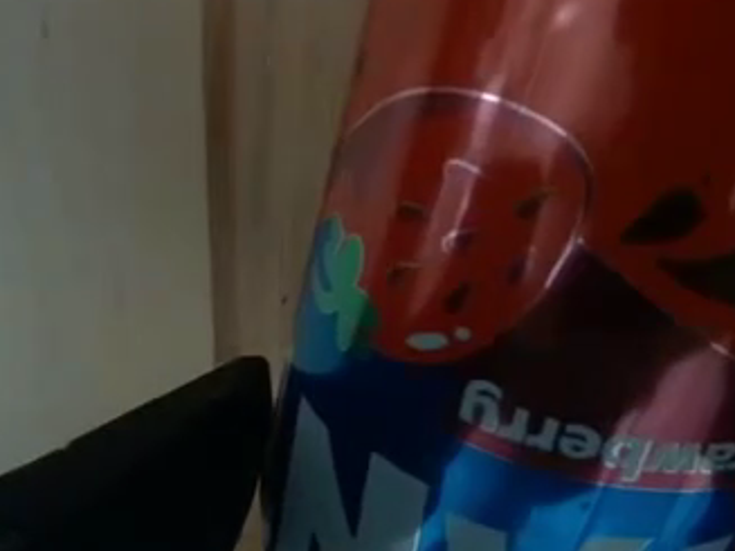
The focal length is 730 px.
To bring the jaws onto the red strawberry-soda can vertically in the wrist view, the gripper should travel 51 mm up.
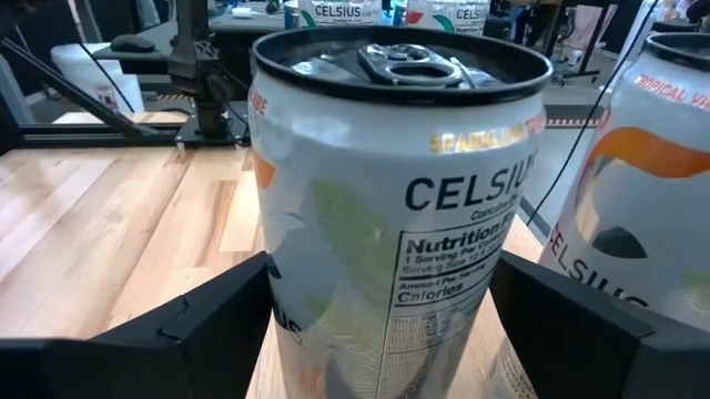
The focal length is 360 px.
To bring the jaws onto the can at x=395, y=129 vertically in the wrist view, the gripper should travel 47 mm up.
